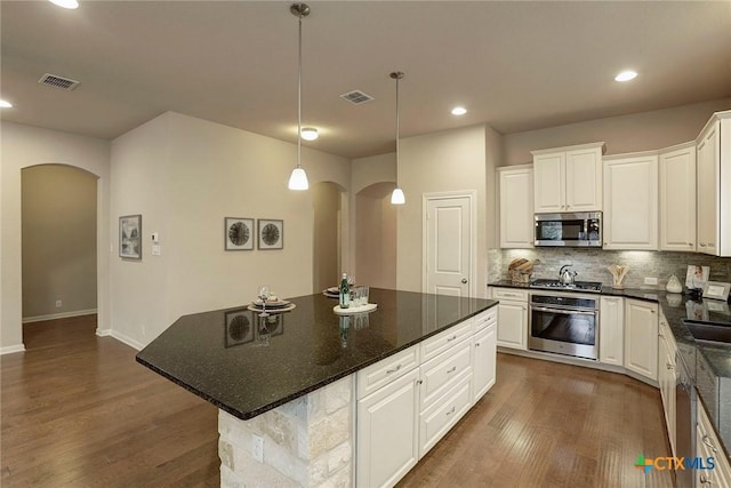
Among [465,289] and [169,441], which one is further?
[465,289]

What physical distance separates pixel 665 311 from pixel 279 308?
10.3 ft

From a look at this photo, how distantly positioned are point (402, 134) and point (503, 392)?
3.47m

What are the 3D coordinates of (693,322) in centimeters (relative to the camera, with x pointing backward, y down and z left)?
(-254, 56, -233)

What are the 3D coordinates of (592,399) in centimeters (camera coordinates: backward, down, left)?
(-330, 144, -209)

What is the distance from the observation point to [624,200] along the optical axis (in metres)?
4.06

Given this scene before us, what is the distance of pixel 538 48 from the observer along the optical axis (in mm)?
2750

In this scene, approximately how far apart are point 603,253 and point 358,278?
13.6 feet

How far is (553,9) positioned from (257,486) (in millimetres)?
3185

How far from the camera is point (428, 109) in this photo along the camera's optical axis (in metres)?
4.04

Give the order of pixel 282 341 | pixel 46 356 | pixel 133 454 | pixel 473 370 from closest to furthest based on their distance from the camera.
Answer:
pixel 282 341
pixel 133 454
pixel 473 370
pixel 46 356

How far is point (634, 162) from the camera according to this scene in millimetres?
3986

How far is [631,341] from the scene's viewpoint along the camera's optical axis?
12.3 feet

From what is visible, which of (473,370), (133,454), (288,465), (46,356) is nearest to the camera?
(288,465)

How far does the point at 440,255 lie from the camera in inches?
196

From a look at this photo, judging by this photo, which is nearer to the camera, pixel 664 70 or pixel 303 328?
pixel 303 328

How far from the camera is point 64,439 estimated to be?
263 cm

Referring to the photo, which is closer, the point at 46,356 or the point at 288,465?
the point at 288,465

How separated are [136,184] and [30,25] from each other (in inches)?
99.5

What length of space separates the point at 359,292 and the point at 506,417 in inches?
63.2

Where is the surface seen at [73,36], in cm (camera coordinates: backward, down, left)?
(-259, -151, 212)

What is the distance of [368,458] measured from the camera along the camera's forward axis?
1806 mm

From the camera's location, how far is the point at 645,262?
4.19 meters
